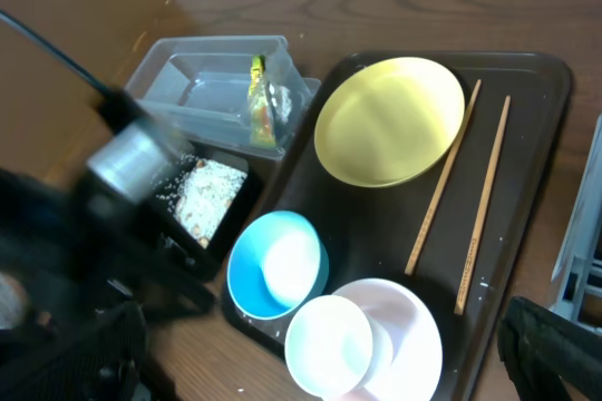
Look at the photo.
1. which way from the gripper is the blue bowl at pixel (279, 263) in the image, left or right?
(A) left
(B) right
(A) left
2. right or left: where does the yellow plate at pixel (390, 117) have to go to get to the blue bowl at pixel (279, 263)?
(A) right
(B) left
(B) left
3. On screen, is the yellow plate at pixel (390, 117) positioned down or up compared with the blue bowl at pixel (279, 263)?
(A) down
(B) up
(B) up
